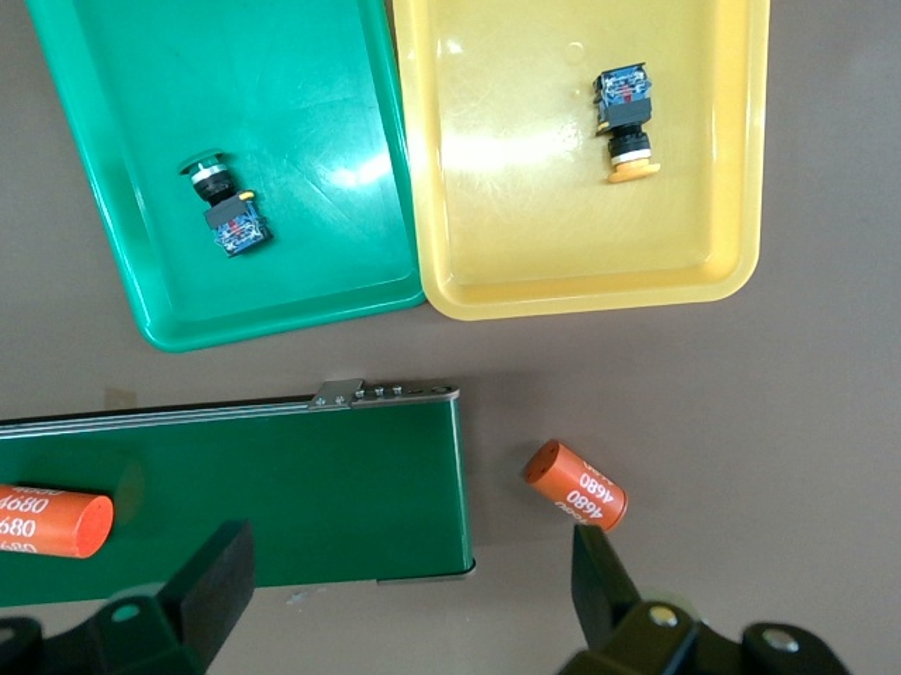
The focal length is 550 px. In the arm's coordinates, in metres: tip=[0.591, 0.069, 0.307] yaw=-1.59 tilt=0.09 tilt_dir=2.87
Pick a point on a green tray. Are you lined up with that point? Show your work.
Green tray: at (279, 83)
Where the gripper would land: (445, 337)
Error right in the image: about -0.127 m
Error up in the image: about 0.205 m
Image right, in the arm's axes = (cos(yaw), sin(yaw)) = (cos(-1.59), sin(-1.59)) = (-0.019, -1.000)
Image up, in the arm's axes = (-sin(yaw), cos(yaw)) = (1.000, -0.019)
Move = error right * image right + error up * image up = -0.127 * (-0.019, -1.000) + 0.205 * (1.000, -0.019) = (0.207, 0.123) m
New position = tip + move = (0.591, 0.069) + (0.207, 0.123) = (0.798, 0.192) m
Distance to move = sqrt(0.207^2 + 0.123^2) = 0.241 m
Lined up (within 0.02 m)? 0.241 >= 0.02, so no
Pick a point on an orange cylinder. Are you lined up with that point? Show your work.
Orange cylinder: at (555, 471)
Where the gripper would land: (445, 337)
Error right in the image: about 0.091 m
Error up in the image: about -0.108 m
Image right, in the arm's axes = (cos(yaw), sin(yaw)) = (cos(-1.59), sin(-1.59)) = (-0.019, -1.000)
Image up, in the arm's axes = (-sin(yaw), cos(yaw)) = (1.000, -0.019)
Move = error right * image right + error up * image up = 0.091 * (-0.019, -1.000) + (-0.108) * (1.000, -0.019) = (-0.110, -0.089) m
New position = tip + move = (0.591, 0.069) + (-0.110, -0.089) = (0.481, -0.020) m
Distance to move = sqrt((-0.110)^2 + (-0.089)^2) = 0.141 m
Lined up (within 0.02 m)? 0.141 >= 0.02, so no
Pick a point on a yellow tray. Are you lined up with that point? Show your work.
Yellow tray: at (527, 231)
Where the gripper would land: (445, 337)
Error right in the image: about 0.068 m
Error up in the image: about 0.089 m
Image right, in the arm's axes = (cos(yaw), sin(yaw)) = (cos(-1.59), sin(-1.59)) = (-0.019, -1.000)
Image up, in the arm's axes = (-sin(yaw), cos(yaw)) = (1.000, -0.019)
Move = error right * image right + error up * image up = 0.068 * (-0.019, -1.000) + 0.089 * (1.000, -0.019) = (0.088, -0.070) m
New position = tip + move = (0.591, 0.069) + (0.088, -0.070) = (0.679, -0.001) m
Distance to move = sqrt(0.088^2 + (-0.070)^2) = 0.112 m
Lined up (within 0.02 m)? 0.112 >= 0.02, so no
